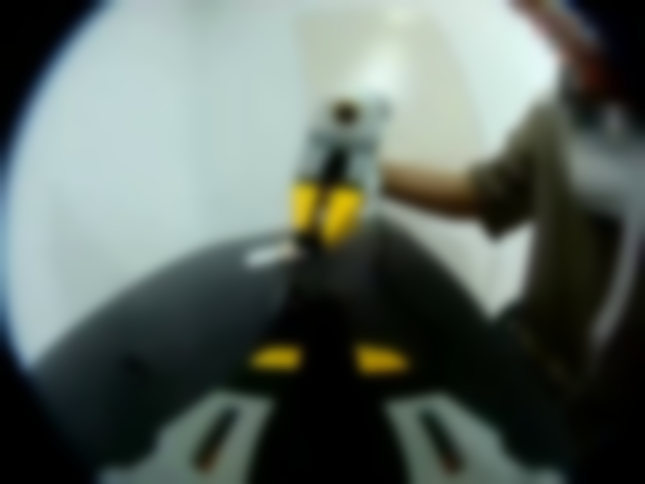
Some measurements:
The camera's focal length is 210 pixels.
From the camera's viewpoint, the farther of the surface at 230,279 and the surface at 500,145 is the surface at 500,145.
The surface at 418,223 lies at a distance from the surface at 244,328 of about 61.9 centimeters.
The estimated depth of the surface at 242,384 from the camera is 6.6 centimeters.
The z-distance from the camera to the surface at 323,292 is 21.9 centimeters.
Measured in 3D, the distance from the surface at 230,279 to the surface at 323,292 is 17.1 centimeters.
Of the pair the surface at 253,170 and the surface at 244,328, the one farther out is the surface at 253,170.
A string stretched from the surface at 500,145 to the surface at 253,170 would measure 92.9 centimeters.
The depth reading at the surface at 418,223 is 65.0 centimeters.
